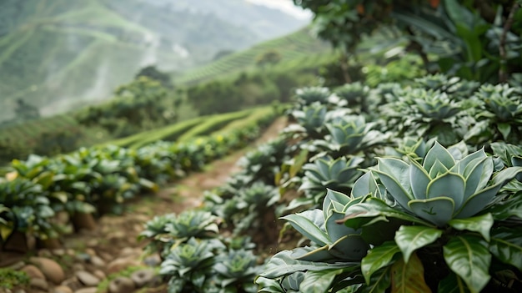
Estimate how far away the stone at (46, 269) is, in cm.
222.3
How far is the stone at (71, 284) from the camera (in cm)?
221.3
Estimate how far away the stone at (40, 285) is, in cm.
204.7
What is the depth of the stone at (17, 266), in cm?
210.9
